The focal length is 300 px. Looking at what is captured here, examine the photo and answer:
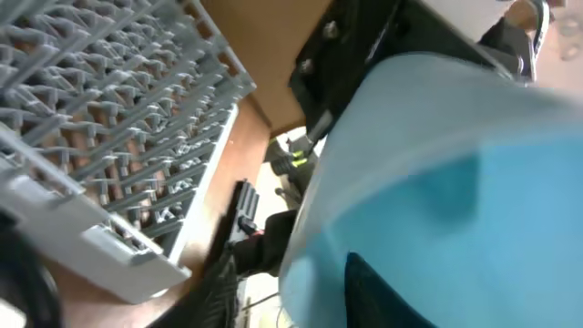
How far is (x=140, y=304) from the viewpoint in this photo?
14.50 inches

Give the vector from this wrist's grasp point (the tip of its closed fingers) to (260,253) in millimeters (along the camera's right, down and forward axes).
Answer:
(-51, 111, 386)

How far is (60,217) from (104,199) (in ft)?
0.329

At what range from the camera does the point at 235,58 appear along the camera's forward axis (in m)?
0.653

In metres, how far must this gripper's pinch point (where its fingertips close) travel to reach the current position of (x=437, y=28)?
0.121

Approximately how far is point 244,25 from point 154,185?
46.5 cm

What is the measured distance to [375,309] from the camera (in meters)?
0.061

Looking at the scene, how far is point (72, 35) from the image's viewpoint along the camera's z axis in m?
0.394

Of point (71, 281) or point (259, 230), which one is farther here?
point (259, 230)

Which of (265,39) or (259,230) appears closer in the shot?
(259,230)

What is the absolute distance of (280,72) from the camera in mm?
819

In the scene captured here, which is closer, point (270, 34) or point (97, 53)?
point (97, 53)

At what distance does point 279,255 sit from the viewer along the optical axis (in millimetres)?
448

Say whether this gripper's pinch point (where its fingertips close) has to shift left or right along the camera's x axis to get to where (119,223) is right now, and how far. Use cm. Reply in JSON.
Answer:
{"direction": "left", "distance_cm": 15.8}

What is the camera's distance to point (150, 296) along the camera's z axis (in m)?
0.348

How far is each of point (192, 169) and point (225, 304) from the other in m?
0.385

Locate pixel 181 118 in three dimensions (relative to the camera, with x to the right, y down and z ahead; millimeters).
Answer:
(-193, -80, 515)

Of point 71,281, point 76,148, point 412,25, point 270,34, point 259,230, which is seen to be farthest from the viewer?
point 270,34

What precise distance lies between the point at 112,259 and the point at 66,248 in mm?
43

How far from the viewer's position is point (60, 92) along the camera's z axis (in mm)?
350

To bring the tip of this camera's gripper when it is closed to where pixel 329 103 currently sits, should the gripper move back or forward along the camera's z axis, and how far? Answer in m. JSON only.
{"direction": "forward", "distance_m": 0.061}

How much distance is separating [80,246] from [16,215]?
58 millimetres

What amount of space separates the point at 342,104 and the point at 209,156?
1.425 feet

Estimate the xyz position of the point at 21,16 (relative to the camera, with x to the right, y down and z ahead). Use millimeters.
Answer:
(-324, -177, 352)

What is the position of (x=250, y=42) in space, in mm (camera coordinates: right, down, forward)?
(-104, -307, 740)

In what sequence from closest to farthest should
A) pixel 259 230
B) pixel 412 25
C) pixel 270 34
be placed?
pixel 412 25 < pixel 259 230 < pixel 270 34

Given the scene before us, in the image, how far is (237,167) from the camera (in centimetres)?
68.9
